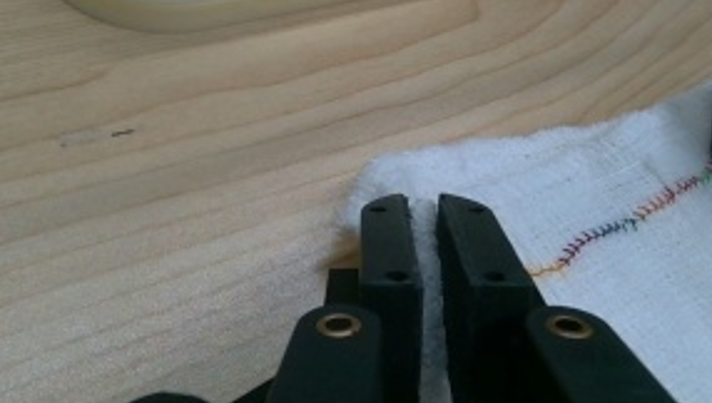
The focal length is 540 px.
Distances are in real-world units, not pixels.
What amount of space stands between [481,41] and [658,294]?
0.344ft

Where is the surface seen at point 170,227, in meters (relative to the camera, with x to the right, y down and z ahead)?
(-0.041, 0.006, 0.121)

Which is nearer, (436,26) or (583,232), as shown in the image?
(583,232)

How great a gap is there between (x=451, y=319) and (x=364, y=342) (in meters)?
0.027

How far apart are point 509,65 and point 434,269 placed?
108 mm

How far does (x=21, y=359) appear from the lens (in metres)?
0.099

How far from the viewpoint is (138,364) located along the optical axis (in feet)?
0.338

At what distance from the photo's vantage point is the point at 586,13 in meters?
0.215

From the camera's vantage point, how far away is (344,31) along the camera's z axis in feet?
0.575

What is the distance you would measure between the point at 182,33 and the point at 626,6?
18.1 cm

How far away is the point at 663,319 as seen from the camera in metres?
0.118

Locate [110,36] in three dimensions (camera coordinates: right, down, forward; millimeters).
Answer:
(-68, -46, 152)

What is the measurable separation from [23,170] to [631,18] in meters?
0.223

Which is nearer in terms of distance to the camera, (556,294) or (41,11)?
(556,294)

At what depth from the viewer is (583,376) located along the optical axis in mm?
59

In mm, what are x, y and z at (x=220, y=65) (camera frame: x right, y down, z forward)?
(-38, -38, 154)

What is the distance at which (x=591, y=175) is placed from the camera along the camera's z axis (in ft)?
0.467

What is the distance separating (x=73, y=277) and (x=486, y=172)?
0.097m

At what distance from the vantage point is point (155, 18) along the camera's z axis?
0.152 meters

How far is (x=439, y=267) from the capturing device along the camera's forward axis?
10.1 cm

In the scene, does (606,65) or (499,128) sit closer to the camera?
(499,128)

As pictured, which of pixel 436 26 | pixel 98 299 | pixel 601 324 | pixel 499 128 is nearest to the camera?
pixel 601 324

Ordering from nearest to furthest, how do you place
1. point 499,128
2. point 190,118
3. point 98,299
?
1. point 98,299
2. point 190,118
3. point 499,128
